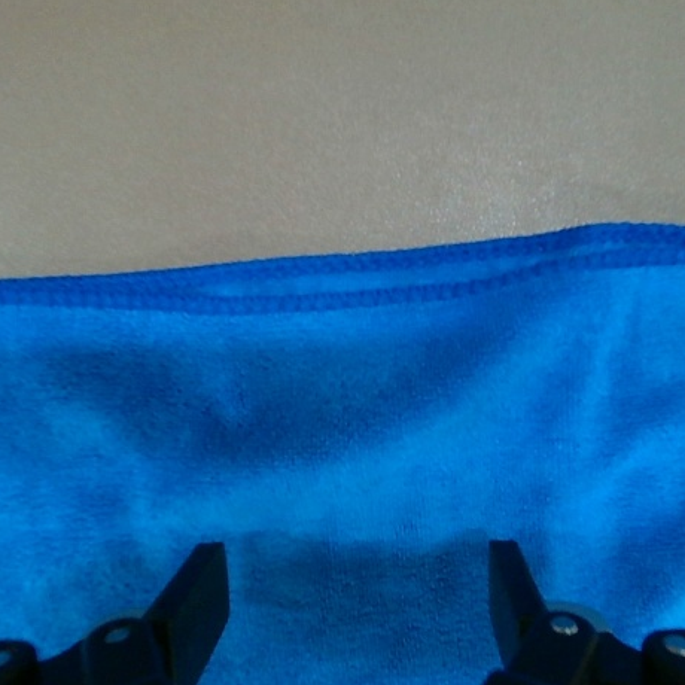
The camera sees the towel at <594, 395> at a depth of 153 mm.
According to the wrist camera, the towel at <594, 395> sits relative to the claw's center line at 50 mm up.
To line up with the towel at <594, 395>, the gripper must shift right.
